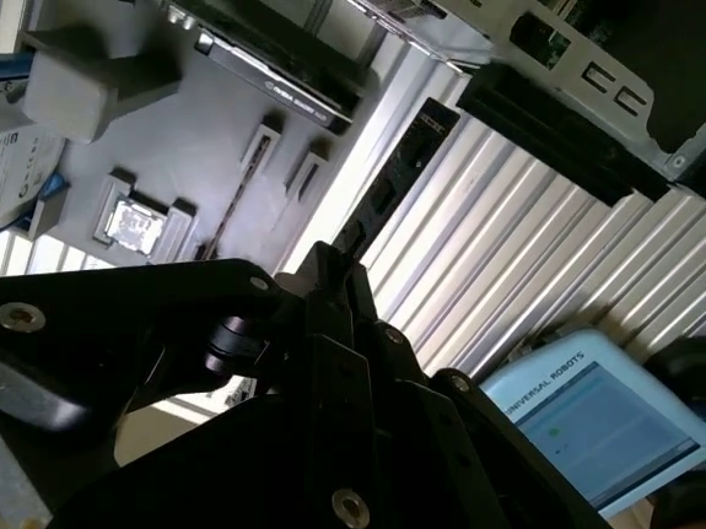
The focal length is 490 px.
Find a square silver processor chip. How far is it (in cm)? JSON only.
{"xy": [134, 226], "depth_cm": 35.2}
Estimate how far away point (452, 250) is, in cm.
37.8
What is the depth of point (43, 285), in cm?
7.9
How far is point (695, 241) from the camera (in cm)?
37.5
